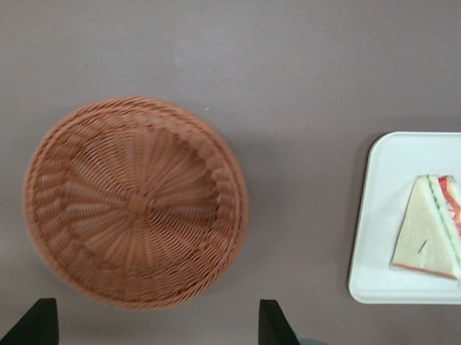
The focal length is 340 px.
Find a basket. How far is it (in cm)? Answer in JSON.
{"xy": [135, 195], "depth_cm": 48.4}
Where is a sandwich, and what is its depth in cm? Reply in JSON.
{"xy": [433, 236], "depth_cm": 47.4}
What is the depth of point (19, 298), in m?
0.548
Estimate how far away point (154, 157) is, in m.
0.467
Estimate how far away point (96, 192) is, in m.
0.485
